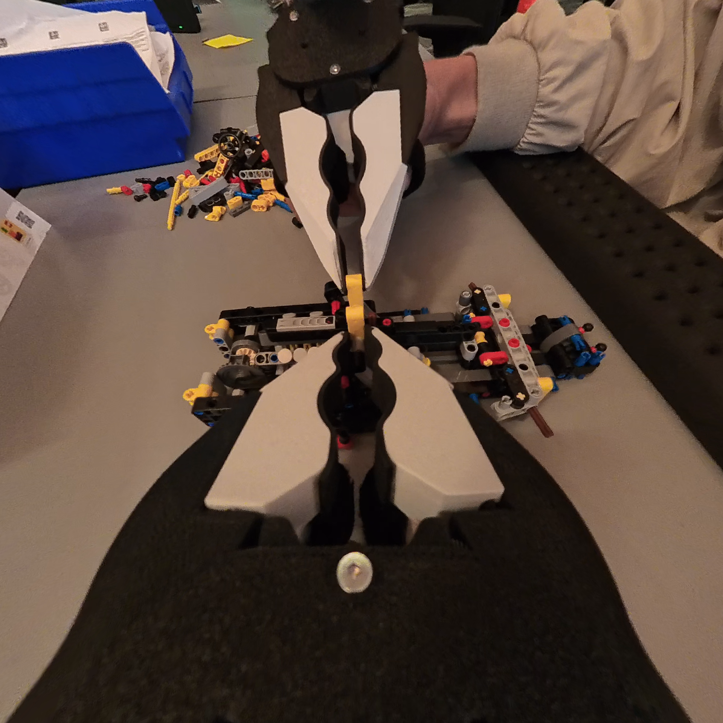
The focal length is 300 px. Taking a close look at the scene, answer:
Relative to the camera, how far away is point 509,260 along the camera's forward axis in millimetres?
250

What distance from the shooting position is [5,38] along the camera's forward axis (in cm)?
35.2

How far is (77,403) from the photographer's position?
19.5cm

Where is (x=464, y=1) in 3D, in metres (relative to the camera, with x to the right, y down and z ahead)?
(0.293, -1.020, 0.859)

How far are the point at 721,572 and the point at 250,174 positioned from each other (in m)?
0.424

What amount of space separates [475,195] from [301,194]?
0.713 ft

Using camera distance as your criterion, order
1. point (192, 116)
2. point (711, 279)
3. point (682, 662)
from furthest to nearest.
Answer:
point (192, 116) > point (711, 279) > point (682, 662)

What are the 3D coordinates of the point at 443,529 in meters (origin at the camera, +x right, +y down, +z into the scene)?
(0.016, 0.033, 0.059)

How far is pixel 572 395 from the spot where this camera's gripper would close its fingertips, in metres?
0.137

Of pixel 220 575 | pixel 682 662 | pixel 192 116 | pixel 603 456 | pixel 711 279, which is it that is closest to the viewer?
pixel 220 575

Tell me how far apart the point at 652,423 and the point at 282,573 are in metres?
0.218

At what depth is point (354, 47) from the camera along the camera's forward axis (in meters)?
0.156

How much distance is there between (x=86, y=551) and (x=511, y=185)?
1.322 ft

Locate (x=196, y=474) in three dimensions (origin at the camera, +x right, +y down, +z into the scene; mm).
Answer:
(-38, 26, 69)

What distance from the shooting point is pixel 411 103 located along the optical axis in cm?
15.4

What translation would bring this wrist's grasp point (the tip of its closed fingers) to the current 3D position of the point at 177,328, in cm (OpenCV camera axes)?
(-13.7, -1.0, 7.2)

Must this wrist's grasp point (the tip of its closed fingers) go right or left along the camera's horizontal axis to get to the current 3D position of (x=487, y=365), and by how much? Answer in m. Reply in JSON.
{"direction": "right", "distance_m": 0.070}

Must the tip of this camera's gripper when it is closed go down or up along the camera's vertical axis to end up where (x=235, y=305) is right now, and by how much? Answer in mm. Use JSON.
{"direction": "up", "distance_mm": 29}

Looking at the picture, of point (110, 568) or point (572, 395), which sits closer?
point (110, 568)

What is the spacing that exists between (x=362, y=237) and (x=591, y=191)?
239 millimetres

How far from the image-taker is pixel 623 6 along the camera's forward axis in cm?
25.2

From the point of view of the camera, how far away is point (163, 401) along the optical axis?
0.633ft

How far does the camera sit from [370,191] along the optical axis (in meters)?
0.154

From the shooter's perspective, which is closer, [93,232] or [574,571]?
[574,571]

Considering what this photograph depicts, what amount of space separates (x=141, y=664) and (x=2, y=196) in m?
0.406

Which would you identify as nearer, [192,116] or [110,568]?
[110,568]

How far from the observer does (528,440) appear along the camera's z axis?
171 millimetres
